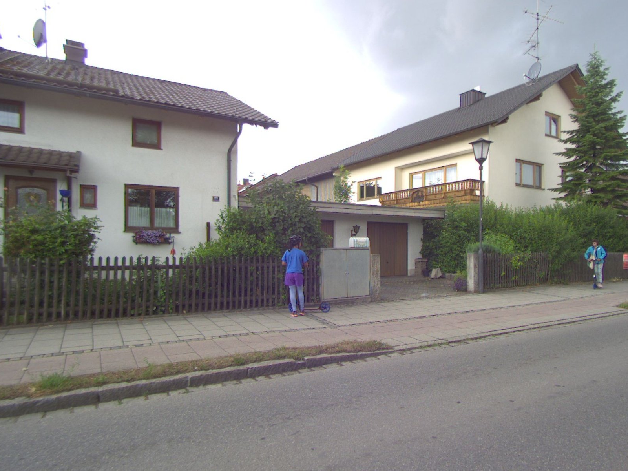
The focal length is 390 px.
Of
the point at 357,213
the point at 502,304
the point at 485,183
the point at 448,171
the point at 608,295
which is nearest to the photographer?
the point at 502,304

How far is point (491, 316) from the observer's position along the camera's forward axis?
765 centimetres

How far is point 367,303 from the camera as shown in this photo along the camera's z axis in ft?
28.5

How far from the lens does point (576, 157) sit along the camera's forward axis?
1791cm

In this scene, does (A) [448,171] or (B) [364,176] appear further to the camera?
(B) [364,176]

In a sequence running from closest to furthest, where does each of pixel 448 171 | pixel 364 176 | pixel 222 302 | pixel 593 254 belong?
pixel 222 302
pixel 593 254
pixel 448 171
pixel 364 176

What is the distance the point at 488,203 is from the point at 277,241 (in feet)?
34.9

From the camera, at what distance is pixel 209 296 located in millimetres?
7624

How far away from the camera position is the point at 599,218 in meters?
16.0

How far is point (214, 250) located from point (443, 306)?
5.09 m

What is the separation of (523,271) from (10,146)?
14689 millimetres

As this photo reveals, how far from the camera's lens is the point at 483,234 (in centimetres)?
1349

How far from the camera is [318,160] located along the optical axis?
36.8 meters

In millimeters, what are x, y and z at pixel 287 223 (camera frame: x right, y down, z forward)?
(-563, -248, 8248)

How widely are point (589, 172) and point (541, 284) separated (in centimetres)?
908

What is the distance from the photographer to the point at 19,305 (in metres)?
5.84

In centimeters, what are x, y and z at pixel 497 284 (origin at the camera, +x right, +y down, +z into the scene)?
(554, 141, 1174)

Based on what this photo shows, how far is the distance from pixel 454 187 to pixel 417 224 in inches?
115

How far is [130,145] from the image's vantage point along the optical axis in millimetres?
10553

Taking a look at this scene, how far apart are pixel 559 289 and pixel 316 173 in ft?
73.9

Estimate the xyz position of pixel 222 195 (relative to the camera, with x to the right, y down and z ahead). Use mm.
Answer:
(-2802, -1171, 11837)

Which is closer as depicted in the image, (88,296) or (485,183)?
(88,296)

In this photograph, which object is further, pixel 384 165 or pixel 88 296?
pixel 384 165
